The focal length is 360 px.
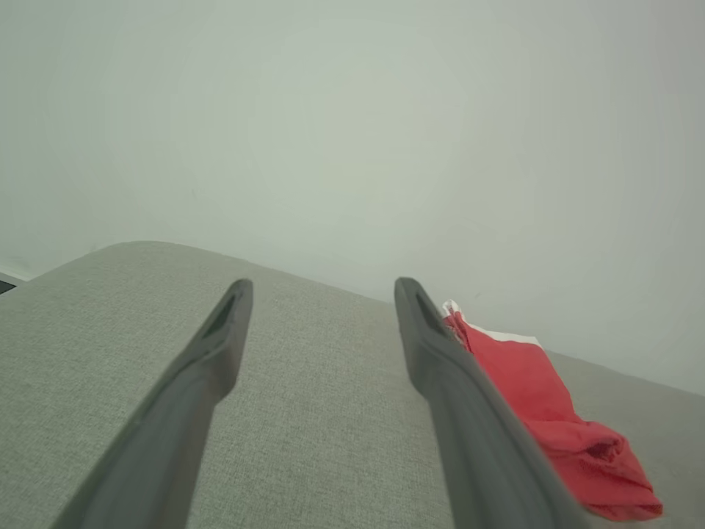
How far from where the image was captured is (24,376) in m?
0.230

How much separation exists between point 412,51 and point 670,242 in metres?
0.569

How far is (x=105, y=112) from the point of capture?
62.9cm

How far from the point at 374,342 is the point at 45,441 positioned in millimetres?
297

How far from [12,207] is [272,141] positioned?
0.612m

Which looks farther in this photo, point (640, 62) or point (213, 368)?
point (640, 62)

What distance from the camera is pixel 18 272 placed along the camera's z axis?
2.439 feet

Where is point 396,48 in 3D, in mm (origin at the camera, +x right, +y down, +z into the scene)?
(70, -351, 591)

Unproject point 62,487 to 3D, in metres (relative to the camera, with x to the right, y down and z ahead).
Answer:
(-0.167, 0.129, 0.177)

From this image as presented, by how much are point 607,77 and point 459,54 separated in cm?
23.9

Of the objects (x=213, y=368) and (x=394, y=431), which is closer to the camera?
(x=213, y=368)

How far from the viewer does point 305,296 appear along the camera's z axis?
1.495ft

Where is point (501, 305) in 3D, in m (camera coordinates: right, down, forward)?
(0.290, 0.080, 0.715)

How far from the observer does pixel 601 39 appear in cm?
57.8

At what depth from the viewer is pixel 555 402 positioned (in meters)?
0.332

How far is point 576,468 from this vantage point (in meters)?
0.267

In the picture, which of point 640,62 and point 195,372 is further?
point 640,62

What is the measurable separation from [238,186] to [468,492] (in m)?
0.674

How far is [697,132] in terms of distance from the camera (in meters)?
0.611

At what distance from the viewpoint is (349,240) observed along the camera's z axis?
686mm

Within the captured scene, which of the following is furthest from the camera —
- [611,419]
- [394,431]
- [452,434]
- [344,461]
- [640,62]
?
[640,62]

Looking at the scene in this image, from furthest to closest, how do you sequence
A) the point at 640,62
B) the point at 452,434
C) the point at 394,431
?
the point at 640,62 → the point at 394,431 → the point at 452,434

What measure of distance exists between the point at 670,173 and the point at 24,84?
119.2cm
